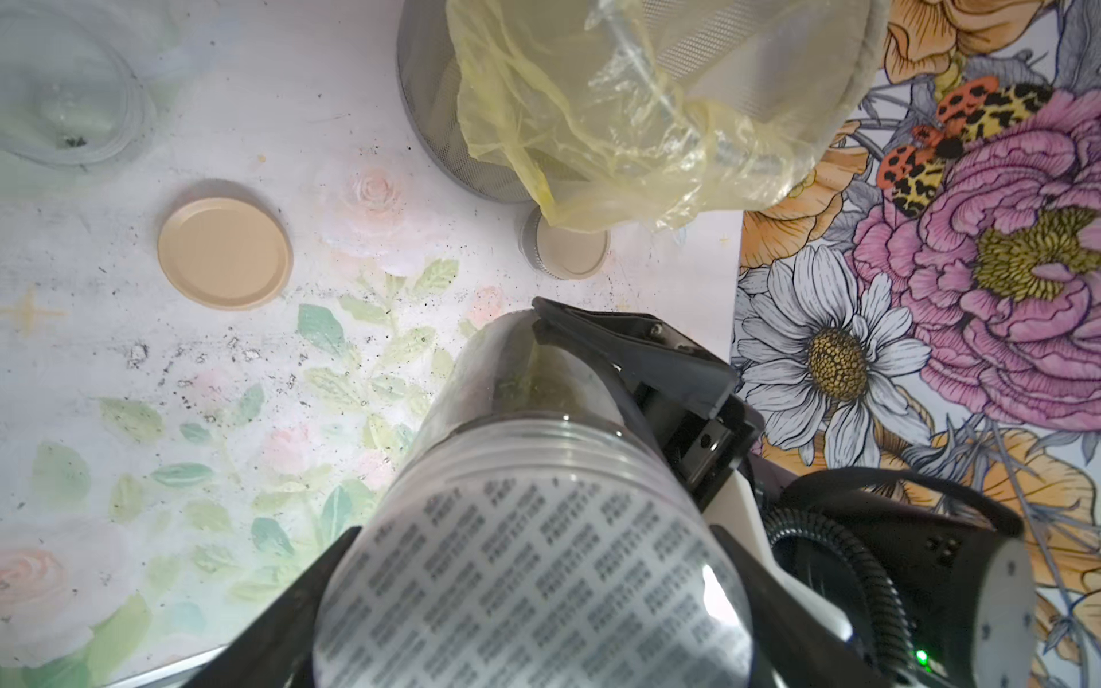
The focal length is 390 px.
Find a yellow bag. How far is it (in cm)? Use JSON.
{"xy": [659, 110], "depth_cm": 14.7}
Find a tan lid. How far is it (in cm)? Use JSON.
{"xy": [223, 247], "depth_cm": 28.9}
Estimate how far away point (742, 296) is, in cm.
71.5
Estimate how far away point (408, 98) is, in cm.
34.6
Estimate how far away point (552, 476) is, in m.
0.064
